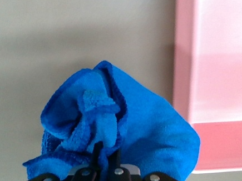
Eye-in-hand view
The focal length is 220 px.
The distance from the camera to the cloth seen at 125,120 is 17.9 cm.
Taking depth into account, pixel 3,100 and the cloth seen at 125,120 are 24.9 cm apart.
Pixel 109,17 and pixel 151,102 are 15.5 cm apart.
